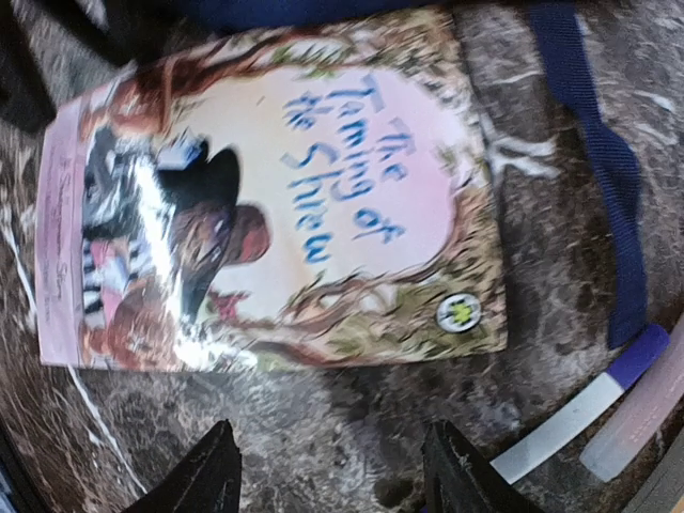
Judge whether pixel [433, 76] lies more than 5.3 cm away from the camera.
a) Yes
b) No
a) Yes
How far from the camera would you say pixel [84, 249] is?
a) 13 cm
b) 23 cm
a) 13 cm
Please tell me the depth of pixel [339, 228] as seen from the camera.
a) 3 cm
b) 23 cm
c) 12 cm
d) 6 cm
c) 12 cm
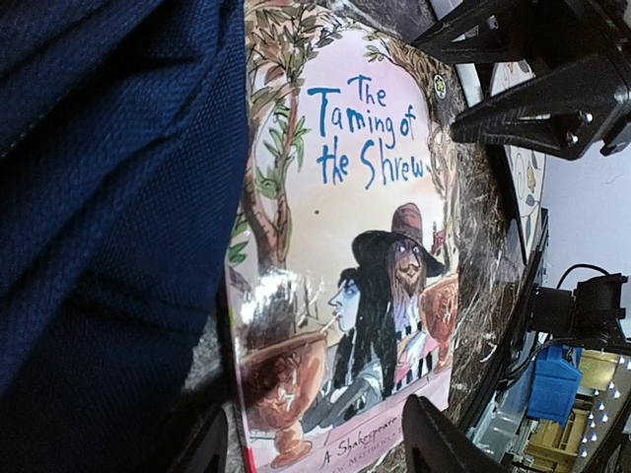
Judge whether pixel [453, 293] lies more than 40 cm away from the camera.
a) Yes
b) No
b) No
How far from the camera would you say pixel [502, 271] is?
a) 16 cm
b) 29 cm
b) 29 cm
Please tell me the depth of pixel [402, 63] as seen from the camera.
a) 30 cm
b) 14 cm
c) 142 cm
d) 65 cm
b) 14 cm
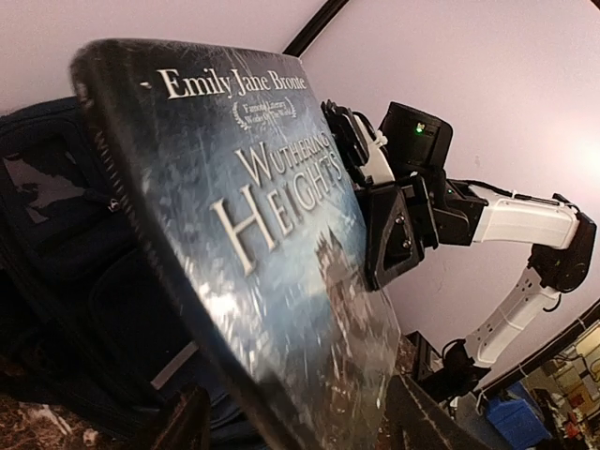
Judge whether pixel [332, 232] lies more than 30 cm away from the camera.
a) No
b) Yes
a) No
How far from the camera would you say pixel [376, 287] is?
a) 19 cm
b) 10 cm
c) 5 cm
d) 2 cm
a) 19 cm
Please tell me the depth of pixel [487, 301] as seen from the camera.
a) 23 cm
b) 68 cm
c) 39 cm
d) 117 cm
b) 68 cm
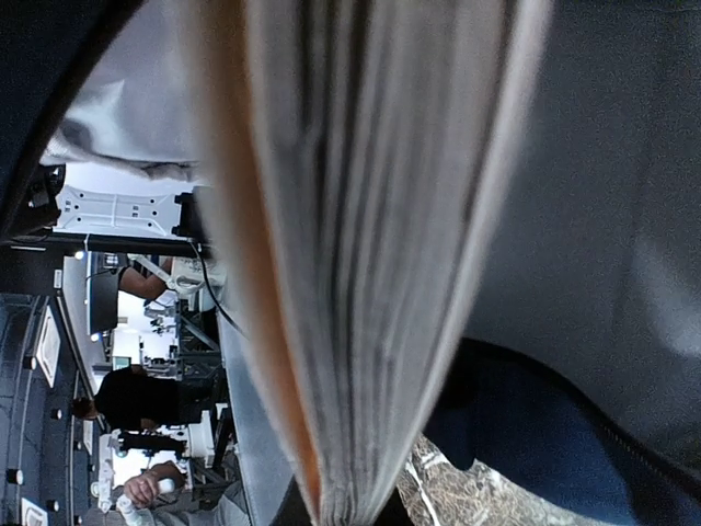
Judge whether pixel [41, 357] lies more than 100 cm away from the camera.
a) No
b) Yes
b) Yes
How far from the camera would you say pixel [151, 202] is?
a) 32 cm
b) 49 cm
b) 49 cm
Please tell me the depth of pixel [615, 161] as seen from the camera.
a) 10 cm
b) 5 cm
a) 10 cm
